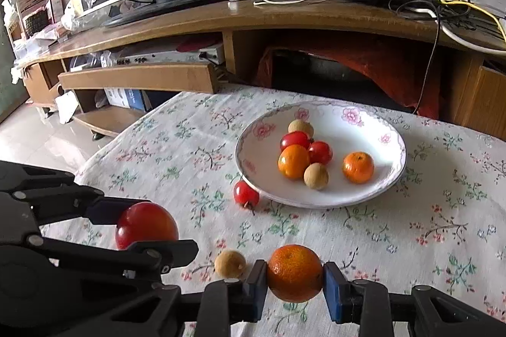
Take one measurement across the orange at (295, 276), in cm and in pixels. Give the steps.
True span ≈ 2.9 cm
Endpoints: (295, 244), (295, 302)
Span in pixels = 302 - 244 = 58 px
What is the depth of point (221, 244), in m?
0.258
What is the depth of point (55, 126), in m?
1.175
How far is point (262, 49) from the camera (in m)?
0.495
